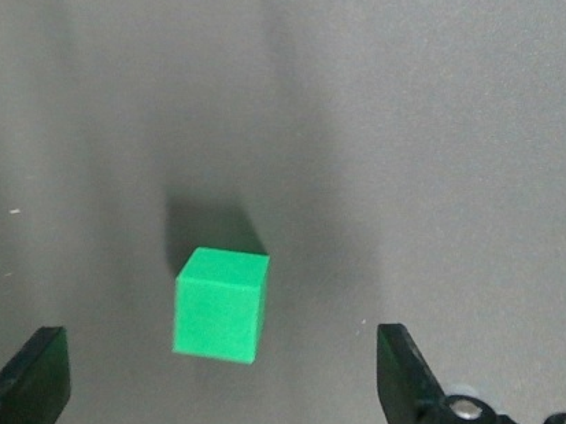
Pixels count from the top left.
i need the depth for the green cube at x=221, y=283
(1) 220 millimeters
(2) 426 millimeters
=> 1
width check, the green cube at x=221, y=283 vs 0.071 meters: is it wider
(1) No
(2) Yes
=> 1
